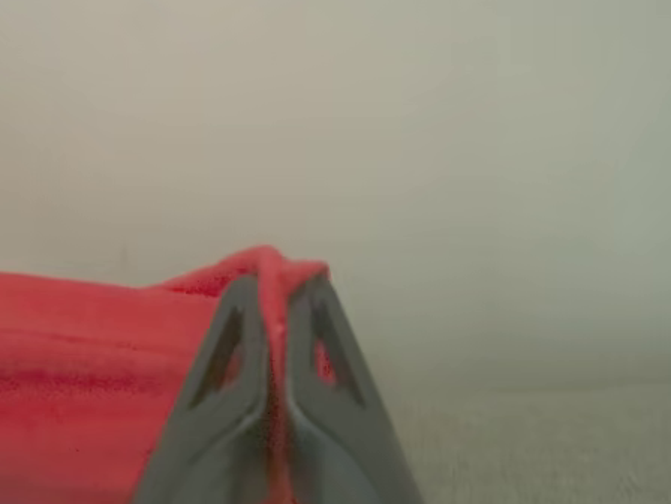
The spot at pixel (42, 231) closer than the spot at pixel (478, 99)?
A: Yes
B: No
B
Is the spot at pixel (71, 65) more distant from the camera than 24 cm?
A: No
B: Yes
B
Give me the range from the camera to the spot at pixel (477, 75).
A: 59.1 cm
B: 168.9 cm
C: 34.9 cm
D: 99.9 cm
C
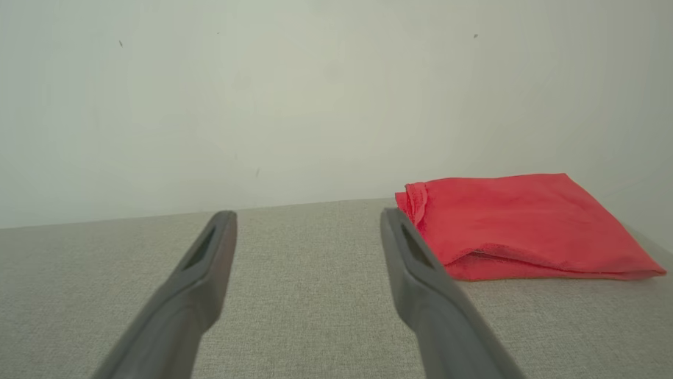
The spot at pixel (571, 151) closer than the spot at pixel (187, 357)?
A: Yes
B: No
B
Is the spot at pixel (653, 227) more distant from the camera than 30 cm?
A: Yes
B: No
A
Give me the range from the camera to the spot at pixel (141, 11).
A: 57.1 cm
B: 12.2 cm
C: 26.4 cm
A
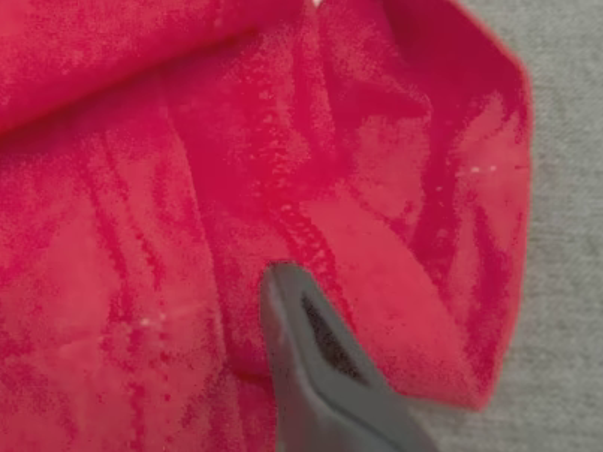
The spot at pixel (14, 330) closer than the spot at pixel (265, 190)?
A: Yes
B: No
A
Is the spot at pixel (549, 86) more distant from the camera than 30 cm?
A: No
B: Yes
A
Give me the range from the camera to the spot at pixel (135, 20).
A: 12.3 cm
B: 4.5 cm
C: 7.4 cm
A
